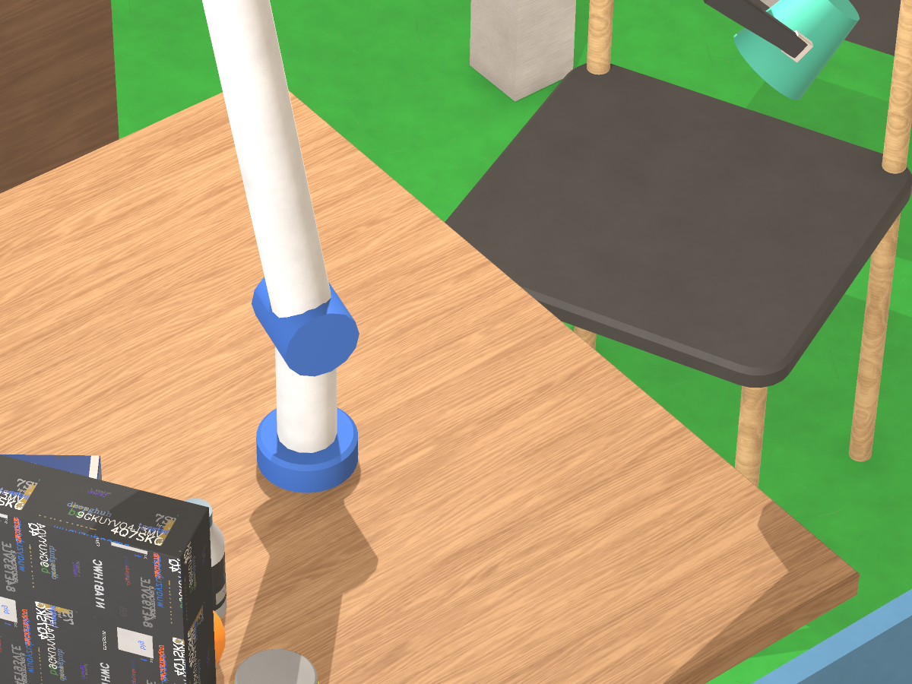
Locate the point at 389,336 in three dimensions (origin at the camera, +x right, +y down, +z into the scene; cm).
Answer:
(-6.2, -0.5, 355.1)

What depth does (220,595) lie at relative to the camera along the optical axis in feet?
10.697

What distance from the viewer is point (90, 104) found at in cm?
464.4

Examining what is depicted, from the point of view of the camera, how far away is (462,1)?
536.3 centimetres

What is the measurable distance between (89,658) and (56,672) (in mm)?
41

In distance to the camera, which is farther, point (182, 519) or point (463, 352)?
point (463, 352)

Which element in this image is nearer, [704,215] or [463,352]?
[463,352]

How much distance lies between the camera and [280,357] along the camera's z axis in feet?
10.894

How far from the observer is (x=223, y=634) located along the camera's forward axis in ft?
10.529

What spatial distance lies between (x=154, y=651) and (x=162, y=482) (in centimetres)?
41.7

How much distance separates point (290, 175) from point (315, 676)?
0.417m

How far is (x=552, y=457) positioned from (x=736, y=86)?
6.157ft

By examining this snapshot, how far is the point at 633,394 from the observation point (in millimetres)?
3496

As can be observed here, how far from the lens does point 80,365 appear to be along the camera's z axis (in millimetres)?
3516

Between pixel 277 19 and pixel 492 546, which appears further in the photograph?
pixel 277 19

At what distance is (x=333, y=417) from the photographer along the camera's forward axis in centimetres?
337.4

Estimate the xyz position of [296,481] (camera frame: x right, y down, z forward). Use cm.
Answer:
(-14.2, 12.4, 338.1)

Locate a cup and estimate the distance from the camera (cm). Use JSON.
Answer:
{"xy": [812, 24], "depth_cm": 331.5}
